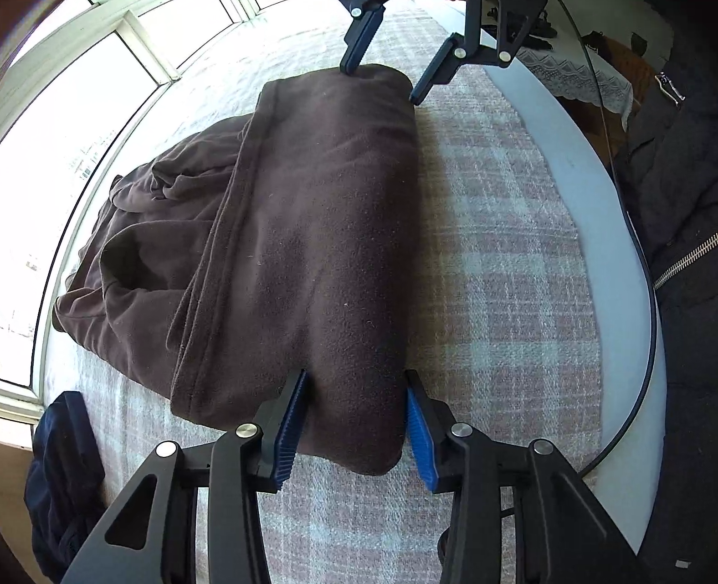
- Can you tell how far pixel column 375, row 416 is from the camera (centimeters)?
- Its depth is about 9.6 cm.
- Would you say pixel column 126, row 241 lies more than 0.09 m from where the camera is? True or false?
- true
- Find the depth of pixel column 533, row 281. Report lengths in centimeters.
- Looks like 12.3 cm.
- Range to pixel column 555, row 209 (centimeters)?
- Approximately 13.2 cm.
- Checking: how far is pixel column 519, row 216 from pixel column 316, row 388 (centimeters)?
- Roughly 14.1 cm in a straight line.
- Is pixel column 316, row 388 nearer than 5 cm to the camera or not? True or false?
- false
